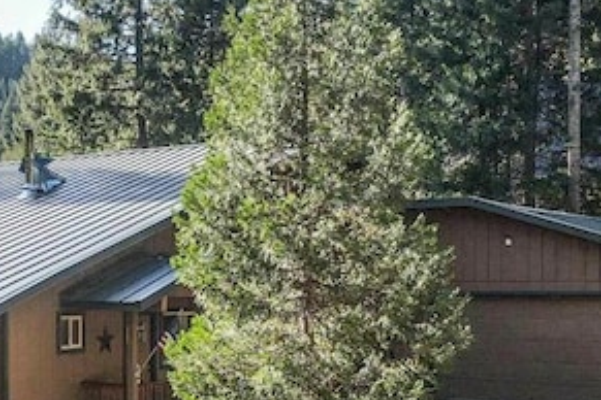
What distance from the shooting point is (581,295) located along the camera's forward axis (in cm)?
1831

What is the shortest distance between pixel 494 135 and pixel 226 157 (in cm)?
1808

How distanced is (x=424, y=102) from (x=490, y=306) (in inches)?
454

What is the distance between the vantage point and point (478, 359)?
19223 mm

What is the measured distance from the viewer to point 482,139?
2751 cm

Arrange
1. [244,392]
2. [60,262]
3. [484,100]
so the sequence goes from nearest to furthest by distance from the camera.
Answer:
[244,392] < [60,262] < [484,100]

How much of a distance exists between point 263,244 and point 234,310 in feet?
2.42

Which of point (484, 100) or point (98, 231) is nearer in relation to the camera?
point (98, 231)

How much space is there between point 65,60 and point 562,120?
14755 millimetres

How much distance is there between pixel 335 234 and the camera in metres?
10.0

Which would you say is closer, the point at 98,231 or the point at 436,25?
the point at 98,231

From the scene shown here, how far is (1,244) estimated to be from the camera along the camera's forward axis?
14.9 metres

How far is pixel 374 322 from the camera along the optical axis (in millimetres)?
10090

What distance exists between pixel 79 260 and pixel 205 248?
3.74 meters

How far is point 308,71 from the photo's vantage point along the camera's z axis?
34.2ft

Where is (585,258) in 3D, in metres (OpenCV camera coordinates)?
(4.80, 1.03, 18.28)

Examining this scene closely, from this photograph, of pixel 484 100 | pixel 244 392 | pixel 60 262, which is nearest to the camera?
pixel 244 392

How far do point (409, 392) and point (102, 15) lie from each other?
2447cm

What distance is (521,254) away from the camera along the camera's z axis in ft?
61.7

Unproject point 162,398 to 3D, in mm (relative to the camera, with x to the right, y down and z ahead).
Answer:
(-2005, 2901, 14772)

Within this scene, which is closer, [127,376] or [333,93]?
[333,93]

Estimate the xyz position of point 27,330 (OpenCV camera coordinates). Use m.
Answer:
(-3.64, 1.75, 13.45)

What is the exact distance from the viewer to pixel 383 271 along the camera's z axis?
33.0 ft
